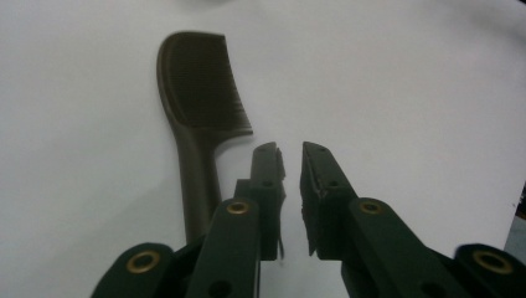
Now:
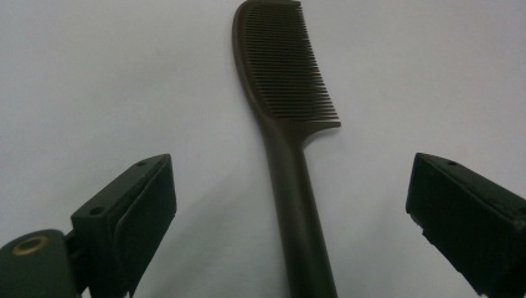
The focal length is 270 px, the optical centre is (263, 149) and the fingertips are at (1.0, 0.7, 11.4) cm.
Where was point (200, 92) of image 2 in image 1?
[121, 108]
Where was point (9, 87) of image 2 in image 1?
out of view
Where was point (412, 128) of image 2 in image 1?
[322, 136]
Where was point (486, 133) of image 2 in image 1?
[387, 140]
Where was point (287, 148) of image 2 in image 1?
[197, 150]
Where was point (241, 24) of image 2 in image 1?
[166, 51]
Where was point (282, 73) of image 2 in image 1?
[200, 91]
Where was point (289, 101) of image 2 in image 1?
[205, 113]
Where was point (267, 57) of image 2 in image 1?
[188, 78]
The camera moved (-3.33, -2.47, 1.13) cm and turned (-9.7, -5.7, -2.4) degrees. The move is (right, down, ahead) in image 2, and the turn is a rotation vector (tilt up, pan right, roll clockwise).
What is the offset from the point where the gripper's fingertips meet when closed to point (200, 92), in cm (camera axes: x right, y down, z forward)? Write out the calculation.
Match in image 1: (121, 108)
Lens distortion: small
Corrected for the turn = (121, 108) rotated by (9.7, 5.7, 2.4) degrees = (151, 57)
Disparity in x = 151 - 200 = -49 px
Pixels from centre = 151 - 263 = -112 px
Depth = (focal length · move right - pixels from centre · move ahead) / disparity = (270 · (-3.33) - (-112) · 1.13) / (-49) = (-899.1 - (-126.56)) / (-49) = -772.54 / (-49) = 15.8 cm
Right of the camera = (x - centre x) · depth / focal length = (200 - 263) · 15.8 / 270 = -3.7 cm
Down from the camera = (y - centre y) · depth / focal length = (92 - 149) · 15.8 / 270 = -3.3 cm
From the fingertips = (right, down, depth) - fingertips = (-3.7, -3.3, 15.8) - (1.0, 0.7, 11.4) = (-4.7, -4.0, 4.4) cm
If I closed now, would that point be between the fingertips? no
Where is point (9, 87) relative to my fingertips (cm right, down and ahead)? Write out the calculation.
Match in image 1: out of view, so can't triangulate
Depth ≈ 14.1 cm
Right of the camera = (x - centre x) · depth / focal length = (9 - 263) · 14.1 / 270 = -13.3 cm
Down from the camera = (y - centre y) · depth / focal length = (87 - 149) · 14.1 / 270 = -3.2 cm
From the fingertips = (right, down, depth) - fingertips = (-13.3, -3.2, 14.1) - (1.0, 0.7, 11.4) = (-14.3, -3.9, 2.7) cm
If I closed now, would that point be between the fingertips? no
